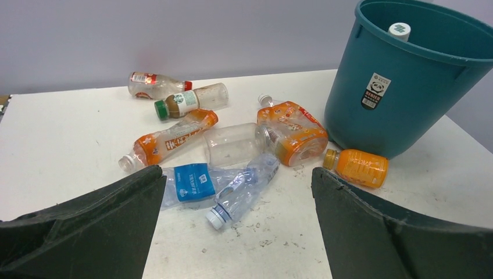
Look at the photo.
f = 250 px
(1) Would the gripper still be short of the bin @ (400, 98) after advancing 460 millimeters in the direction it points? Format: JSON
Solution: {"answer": false}
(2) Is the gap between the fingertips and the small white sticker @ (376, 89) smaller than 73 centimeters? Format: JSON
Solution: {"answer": true}
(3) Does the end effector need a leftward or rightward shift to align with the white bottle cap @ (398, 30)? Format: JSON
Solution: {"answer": "right"}
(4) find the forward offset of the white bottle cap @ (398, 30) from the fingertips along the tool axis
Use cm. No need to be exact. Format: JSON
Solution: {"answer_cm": 29}
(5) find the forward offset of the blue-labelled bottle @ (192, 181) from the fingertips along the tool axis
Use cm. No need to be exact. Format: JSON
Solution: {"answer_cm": 14}
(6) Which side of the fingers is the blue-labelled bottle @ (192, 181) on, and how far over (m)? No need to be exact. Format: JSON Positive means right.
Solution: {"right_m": -0.09}
